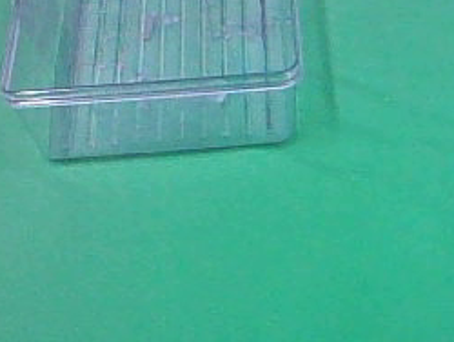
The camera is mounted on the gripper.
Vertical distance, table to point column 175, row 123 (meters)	0.021
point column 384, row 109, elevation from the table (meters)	0.000
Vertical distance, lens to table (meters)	0.324
